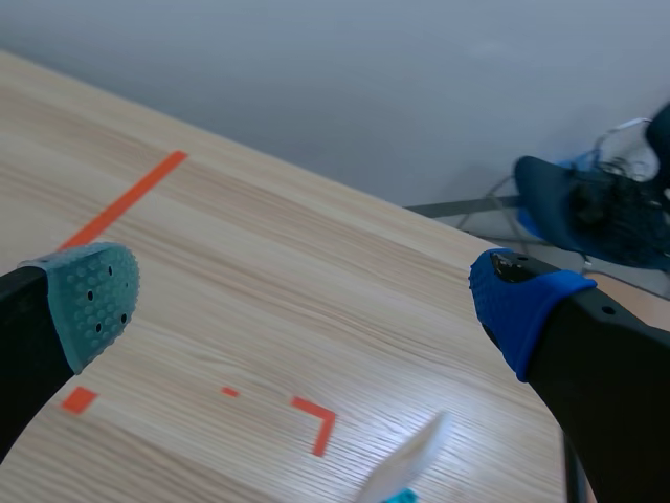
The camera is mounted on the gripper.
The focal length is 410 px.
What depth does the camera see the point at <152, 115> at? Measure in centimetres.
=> approximately 59.1 cm
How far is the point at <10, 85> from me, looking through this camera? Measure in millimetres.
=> approximately 564 mm
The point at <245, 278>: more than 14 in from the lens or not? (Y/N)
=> Y
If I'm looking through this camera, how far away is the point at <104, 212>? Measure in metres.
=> approximately 0.462 m
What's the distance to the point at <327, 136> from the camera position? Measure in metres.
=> approximately 1.498 m
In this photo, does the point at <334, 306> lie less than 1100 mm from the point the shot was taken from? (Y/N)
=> Y
